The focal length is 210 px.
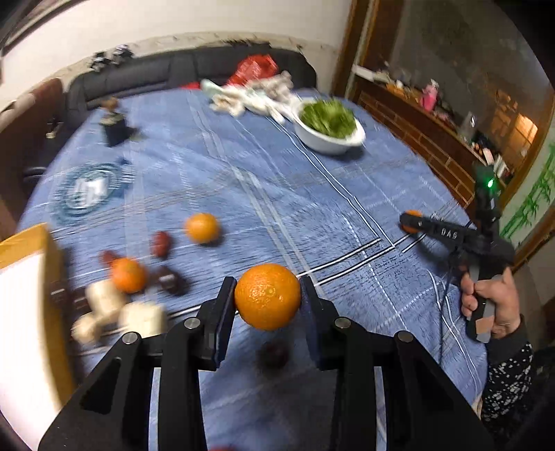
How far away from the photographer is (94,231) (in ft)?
0.67

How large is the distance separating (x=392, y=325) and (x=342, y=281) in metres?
0.08

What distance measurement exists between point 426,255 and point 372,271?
4.60 inches

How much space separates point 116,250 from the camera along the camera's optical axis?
0.19 m

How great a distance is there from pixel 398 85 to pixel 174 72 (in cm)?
137.4

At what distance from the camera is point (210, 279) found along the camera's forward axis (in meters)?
0.20

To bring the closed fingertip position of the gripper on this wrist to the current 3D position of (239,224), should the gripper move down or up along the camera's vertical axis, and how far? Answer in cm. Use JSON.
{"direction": "up", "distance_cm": 3.9}

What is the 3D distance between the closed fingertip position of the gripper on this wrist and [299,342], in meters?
0.08

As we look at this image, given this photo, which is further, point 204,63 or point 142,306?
point 204,63

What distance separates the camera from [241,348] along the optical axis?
0.516 feet

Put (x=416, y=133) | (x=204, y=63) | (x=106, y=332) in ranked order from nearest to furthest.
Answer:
(x=106, y=332), (x=416, y=133), (x=204, y=63)

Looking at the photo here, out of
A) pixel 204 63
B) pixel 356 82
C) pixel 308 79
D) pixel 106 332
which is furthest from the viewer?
pixel 308 79

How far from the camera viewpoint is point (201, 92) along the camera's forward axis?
1.670ft

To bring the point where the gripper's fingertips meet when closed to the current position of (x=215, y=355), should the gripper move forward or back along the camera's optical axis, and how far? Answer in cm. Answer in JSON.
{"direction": "back", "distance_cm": 6.5}

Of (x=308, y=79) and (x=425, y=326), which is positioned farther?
(x=308, y=79)

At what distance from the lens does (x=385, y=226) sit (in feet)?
0.90

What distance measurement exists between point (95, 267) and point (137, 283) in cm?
7.5

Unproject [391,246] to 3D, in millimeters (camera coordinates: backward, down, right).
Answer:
(-248, 25, 165)

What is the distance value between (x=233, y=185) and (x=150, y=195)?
0.11 m

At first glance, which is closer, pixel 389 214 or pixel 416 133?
pixel 389 214

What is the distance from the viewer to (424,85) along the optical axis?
0.80 m

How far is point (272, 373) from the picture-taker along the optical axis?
0.15 meters

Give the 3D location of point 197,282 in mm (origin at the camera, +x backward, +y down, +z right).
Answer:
(-191, 51, -66)

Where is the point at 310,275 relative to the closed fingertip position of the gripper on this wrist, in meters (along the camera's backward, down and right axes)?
(-0.082, 0.014, 0.045)

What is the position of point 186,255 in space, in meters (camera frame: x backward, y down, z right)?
(-0.207, 0.029, -0.081)

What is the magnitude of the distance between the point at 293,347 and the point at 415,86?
149.4 cm

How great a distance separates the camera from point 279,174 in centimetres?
30.8
